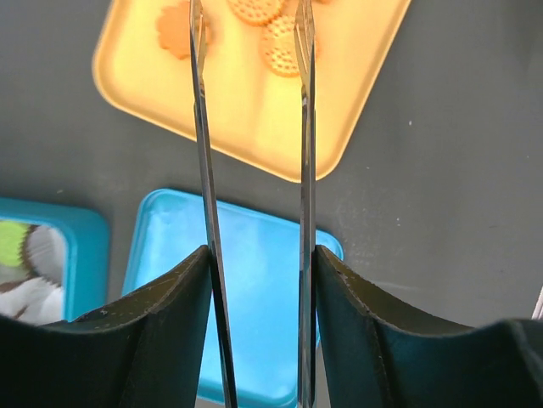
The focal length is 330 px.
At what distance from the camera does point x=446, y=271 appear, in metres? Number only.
0.300
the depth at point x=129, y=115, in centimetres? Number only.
29.0
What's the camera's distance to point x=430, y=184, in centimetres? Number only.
29.1
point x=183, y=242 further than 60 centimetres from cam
No
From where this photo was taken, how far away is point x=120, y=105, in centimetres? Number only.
28.1
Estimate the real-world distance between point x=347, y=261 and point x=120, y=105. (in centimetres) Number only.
24.0
